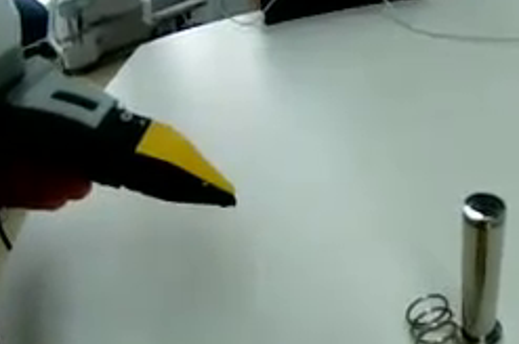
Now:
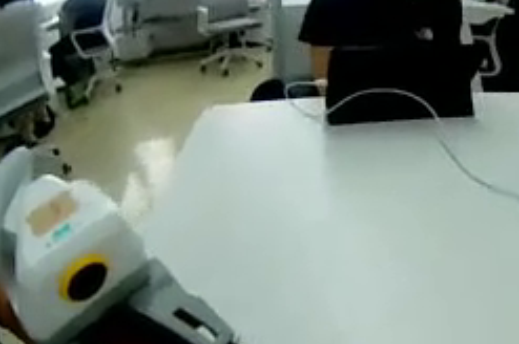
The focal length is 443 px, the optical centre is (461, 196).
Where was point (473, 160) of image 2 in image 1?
[425, 22]
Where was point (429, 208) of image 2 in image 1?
[378, 59]
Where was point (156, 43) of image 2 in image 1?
[104, 44]
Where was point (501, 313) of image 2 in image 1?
[472, 126]
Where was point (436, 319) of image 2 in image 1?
[391, 141]
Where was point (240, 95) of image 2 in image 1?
hidden
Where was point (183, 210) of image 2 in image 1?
hidden
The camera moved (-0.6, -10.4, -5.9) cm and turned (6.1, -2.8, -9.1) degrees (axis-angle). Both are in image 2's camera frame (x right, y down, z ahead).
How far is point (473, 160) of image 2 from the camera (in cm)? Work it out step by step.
In image 1: (425, 22)
Lens distortion: too large to triangulate
Depth ≈ 56.1 cm
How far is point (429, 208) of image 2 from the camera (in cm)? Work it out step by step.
In image 1: (378, 59)
Lens distortion: too large to triangulate
Depth ≈ 45.4 cm
